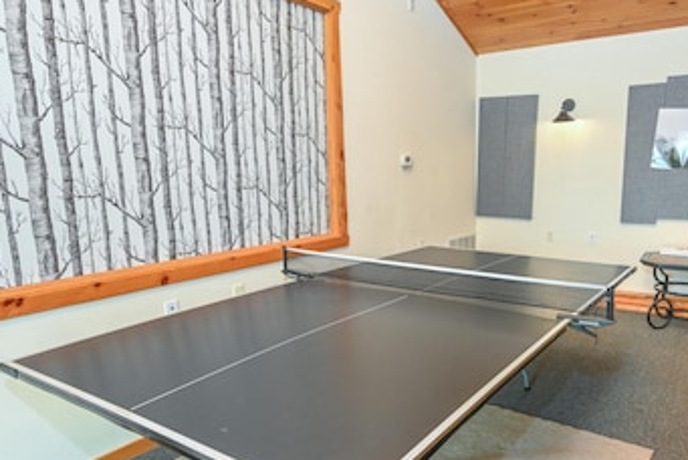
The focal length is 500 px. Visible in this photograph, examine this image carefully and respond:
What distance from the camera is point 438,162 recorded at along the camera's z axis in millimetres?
4649

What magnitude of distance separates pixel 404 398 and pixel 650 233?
4048mm

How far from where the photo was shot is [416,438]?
104cm

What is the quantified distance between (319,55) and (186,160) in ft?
3.96

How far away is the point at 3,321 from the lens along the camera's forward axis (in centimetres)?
213

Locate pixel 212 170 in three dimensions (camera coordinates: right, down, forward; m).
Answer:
(-0.66, -0.30, 2.84)

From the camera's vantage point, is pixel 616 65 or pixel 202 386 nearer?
pixel 202 386

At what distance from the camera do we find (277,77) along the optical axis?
312 centimetres

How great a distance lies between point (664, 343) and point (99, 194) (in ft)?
12.0

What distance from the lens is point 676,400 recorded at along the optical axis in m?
2.44

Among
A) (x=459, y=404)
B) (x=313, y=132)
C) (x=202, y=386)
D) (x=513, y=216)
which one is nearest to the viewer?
(x=459, y=404)

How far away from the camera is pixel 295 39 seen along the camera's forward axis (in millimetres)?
3218

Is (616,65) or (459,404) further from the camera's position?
(616,65)

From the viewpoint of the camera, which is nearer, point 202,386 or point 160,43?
point 202,386

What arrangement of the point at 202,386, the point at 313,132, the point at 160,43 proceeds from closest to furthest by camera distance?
the point at 202,386, the point at 160,43, the point at 313,132

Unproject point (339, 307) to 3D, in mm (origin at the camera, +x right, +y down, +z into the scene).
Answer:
(2, 348, 2174)

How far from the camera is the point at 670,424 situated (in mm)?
2213

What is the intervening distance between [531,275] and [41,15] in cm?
248

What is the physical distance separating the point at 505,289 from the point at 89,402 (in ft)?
5.63

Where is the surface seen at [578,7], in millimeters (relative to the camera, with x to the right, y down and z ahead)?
(1964, -1834, 3998)

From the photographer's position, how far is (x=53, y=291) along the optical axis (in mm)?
2242

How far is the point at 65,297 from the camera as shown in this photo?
7.48 feet

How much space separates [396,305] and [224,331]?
0.70 m
